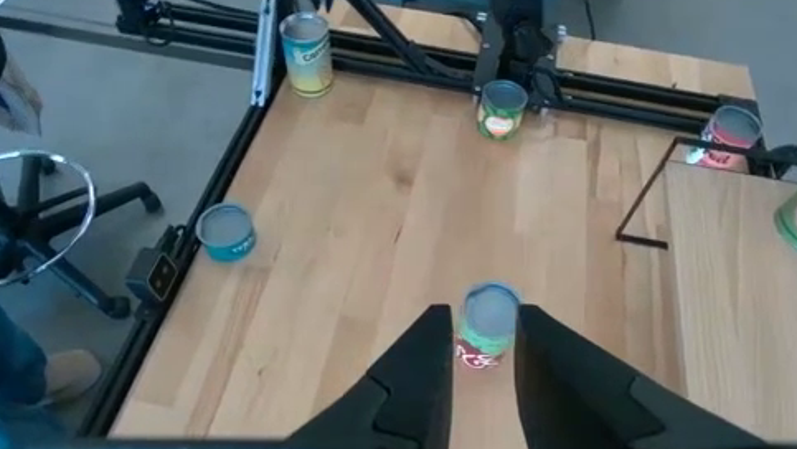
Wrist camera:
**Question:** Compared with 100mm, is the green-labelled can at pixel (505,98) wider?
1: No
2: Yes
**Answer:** 1

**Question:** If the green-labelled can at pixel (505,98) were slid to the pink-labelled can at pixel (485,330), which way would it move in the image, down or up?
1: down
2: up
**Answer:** 1

